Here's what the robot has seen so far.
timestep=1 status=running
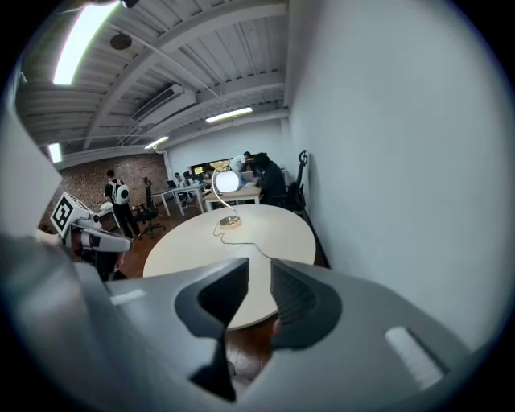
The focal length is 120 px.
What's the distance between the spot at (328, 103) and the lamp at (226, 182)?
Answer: 102.2 centimeters
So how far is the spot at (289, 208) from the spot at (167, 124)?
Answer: 449.2 centimeters
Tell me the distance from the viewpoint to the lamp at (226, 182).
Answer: 65.6 centimeters
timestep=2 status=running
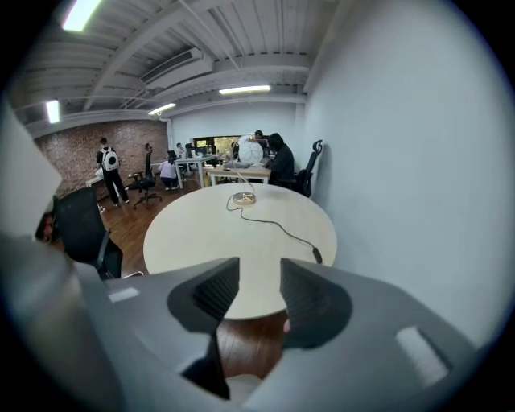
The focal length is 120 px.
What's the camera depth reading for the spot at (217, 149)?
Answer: 426.2 centimeters
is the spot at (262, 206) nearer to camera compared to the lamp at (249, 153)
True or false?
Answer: False
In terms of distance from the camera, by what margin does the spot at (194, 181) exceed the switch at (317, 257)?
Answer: 300.7 centimeters
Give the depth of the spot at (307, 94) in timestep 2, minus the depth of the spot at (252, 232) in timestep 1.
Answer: 178.0 centimeters
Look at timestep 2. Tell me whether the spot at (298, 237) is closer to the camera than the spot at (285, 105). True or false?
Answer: True
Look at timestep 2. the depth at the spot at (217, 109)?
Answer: 347.8 centimeters
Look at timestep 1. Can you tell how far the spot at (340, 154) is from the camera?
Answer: 77.1 centimeters
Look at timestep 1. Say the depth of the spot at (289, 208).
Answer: 165.7 centimeters
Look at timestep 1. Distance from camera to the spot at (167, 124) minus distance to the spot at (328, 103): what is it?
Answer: 220.1 centimeters
